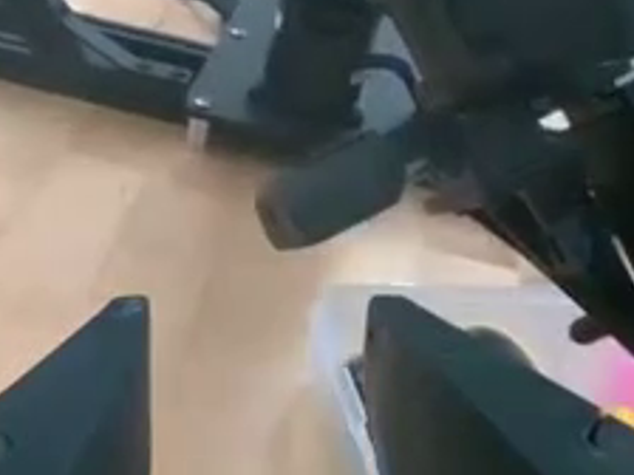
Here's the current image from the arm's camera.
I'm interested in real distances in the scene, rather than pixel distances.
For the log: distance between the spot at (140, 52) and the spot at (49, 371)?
About 0.480 m.
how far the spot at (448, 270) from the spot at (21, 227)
About 0.204 m.
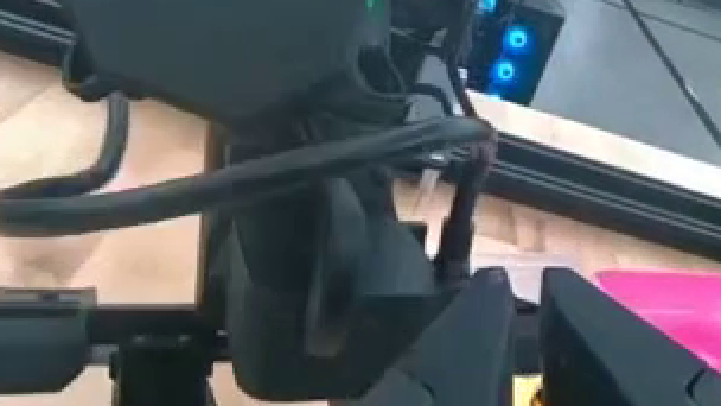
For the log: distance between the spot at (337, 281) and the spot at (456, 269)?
About 0.039 m.
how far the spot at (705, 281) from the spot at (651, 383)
About 0.460 m.
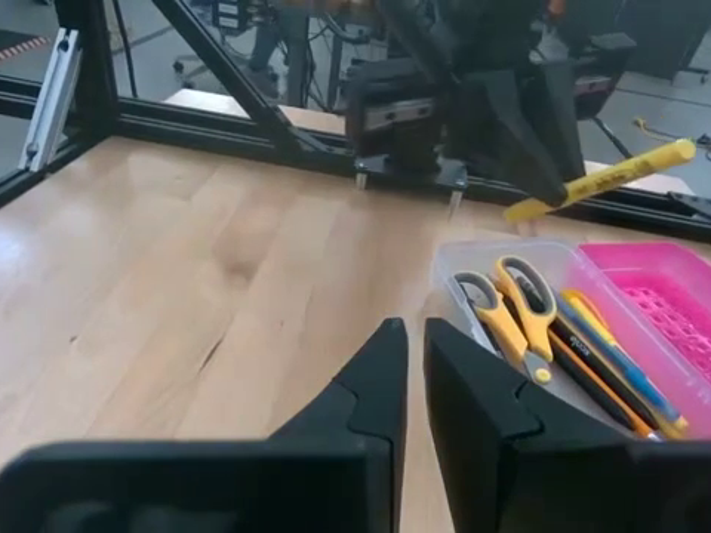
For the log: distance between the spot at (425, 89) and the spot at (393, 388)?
About 0.235 m.
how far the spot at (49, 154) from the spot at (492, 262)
About 0.436 m.
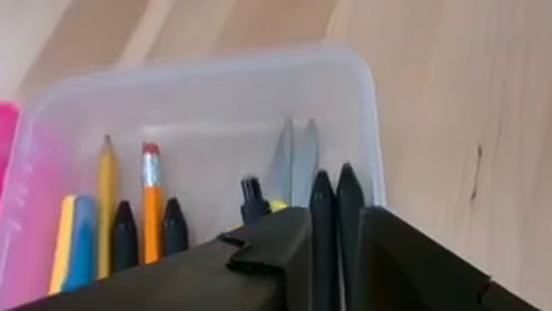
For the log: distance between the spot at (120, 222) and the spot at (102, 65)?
About 0.091 m.
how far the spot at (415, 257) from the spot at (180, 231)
About 0.139 m.
